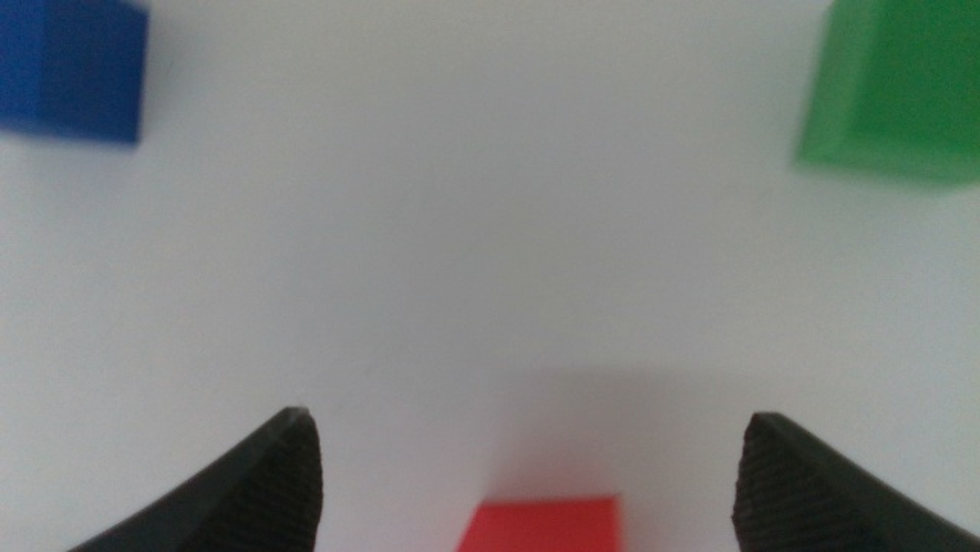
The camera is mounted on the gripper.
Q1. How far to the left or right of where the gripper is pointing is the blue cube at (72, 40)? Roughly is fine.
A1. Best guess: 14 centimetres left.

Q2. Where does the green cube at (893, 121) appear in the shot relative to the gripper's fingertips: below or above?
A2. In the shot, the green cube at (893, 121) is above the gripper's fingertips.

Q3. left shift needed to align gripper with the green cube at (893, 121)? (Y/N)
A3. N

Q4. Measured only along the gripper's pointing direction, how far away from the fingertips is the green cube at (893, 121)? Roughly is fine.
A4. 9 centimetres ahead.

